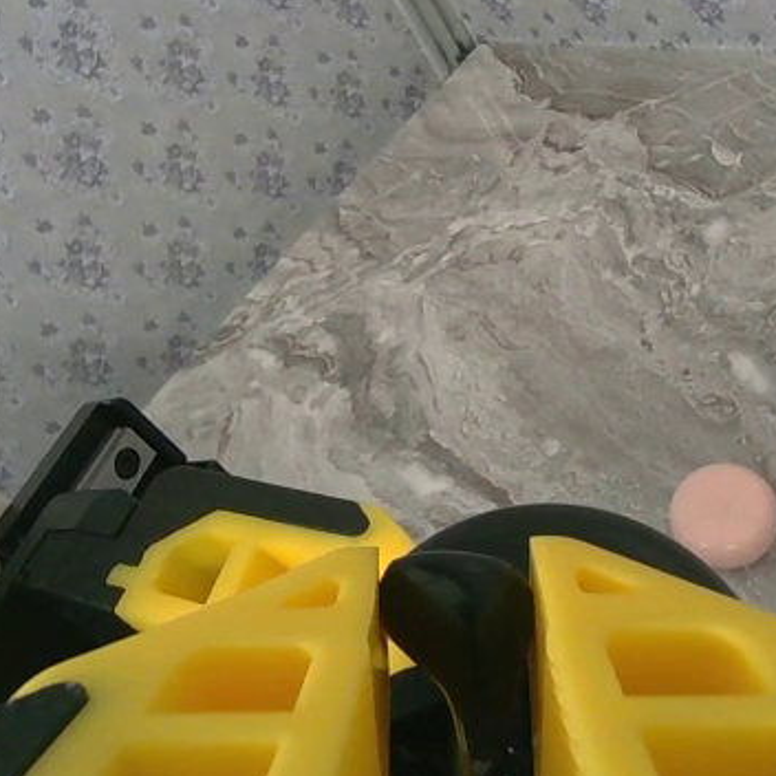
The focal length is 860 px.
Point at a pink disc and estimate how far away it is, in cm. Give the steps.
Pixel: (724, 516)
Edge pixels: (683, 481), (770, 546)
Size in pixels = √((770 − 683)² + (546 − 481)²) = 109 px
Actual size ≈ 4.7 cm
Depth = focal length × actual size ÷ size in pixels = 860 × 4.7 ÷ 109 = 37.1 cm
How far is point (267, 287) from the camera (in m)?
0.739
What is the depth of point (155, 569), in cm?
12.9
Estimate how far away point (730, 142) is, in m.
0.586
